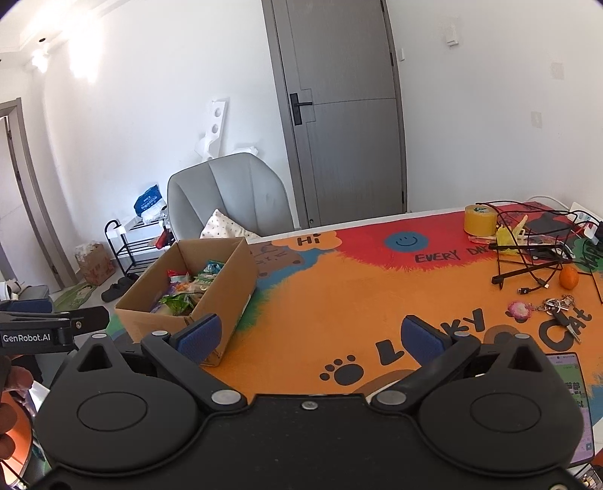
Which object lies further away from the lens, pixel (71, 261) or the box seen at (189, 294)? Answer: pixel (71, 261)
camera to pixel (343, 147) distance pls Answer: approximately 187.1 cm
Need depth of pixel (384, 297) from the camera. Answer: approximately 42.1 cm
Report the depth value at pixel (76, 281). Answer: approximately 208.5 cm
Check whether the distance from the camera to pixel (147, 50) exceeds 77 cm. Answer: yes
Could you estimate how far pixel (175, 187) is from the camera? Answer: approximately 90.0 cm
